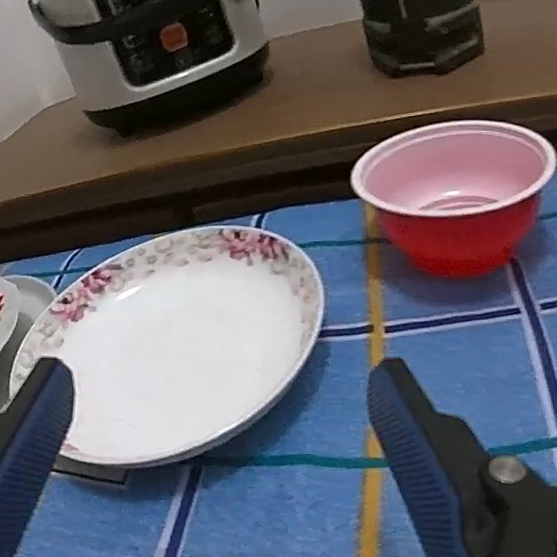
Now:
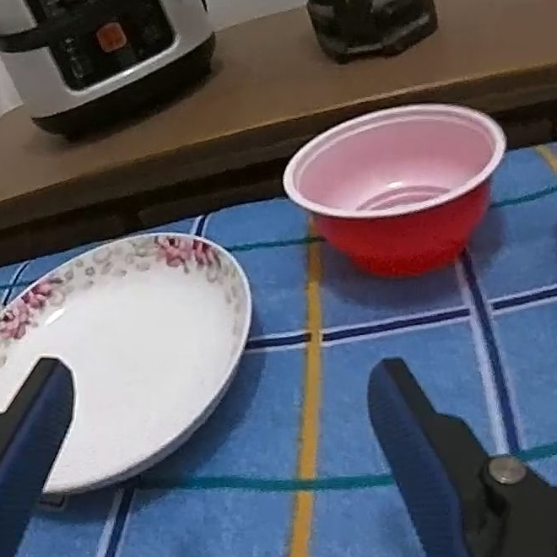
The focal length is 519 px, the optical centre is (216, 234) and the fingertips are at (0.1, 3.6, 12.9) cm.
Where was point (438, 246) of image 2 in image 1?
[492, 250]
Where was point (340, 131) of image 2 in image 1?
[402, 139]
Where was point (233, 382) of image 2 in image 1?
[303, 367]
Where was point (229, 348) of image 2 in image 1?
[297, 336]
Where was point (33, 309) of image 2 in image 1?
[92, 293]
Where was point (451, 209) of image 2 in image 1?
[506, 216]
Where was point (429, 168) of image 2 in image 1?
[484, 178]
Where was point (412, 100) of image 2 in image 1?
[463, 116]
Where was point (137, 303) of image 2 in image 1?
[200, 291]
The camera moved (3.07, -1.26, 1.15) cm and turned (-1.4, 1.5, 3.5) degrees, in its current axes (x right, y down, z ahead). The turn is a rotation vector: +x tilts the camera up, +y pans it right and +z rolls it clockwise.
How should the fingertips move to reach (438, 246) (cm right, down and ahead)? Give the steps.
Match in image 1: (492, 250)
Lens distortion: too large to triangulate
Depth by eye ≈ 22.9 cm
Right of the camera ≈ 10.5 cm
Down from the camera ≈ 0.6 cm
From the fingertips = (right, down, depth) - fingertips = (10.5, 0.6, 22.9) - (0.1, 3.6, 12.9) = (10.4, -3.0, 10.0) cm
Between the fingers? no
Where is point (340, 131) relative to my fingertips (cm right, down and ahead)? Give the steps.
Match in image 1: (402, 139)
Lens distortion: too large to triangulate
Depth by eye ≈ 29.6 cm
Right of the camera ≈ 7.4 cm
Down from the camera ≈ -6.1 cm
From the fingertips = (right, down, depth) - fingertips = (7.4, -6.1, 29.6) - (0.1, 3.6, 12.9) = (7.3, -9.7, 16.7) cm
Between the fingers? no
